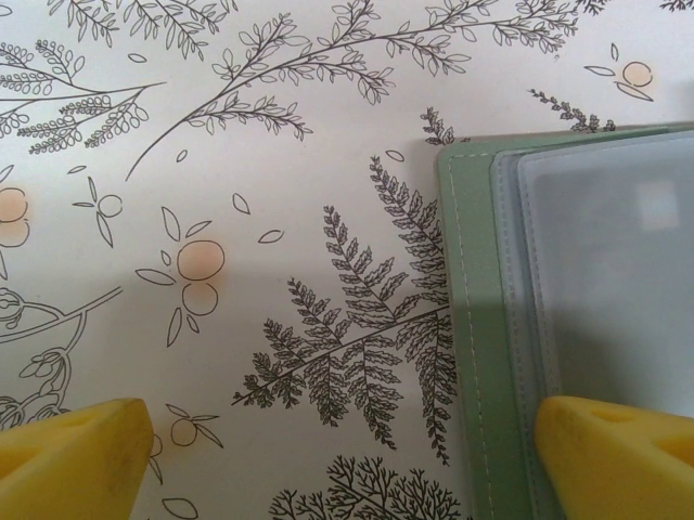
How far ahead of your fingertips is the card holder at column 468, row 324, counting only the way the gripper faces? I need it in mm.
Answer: 12 mm
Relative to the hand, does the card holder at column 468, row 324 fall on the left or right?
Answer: Right
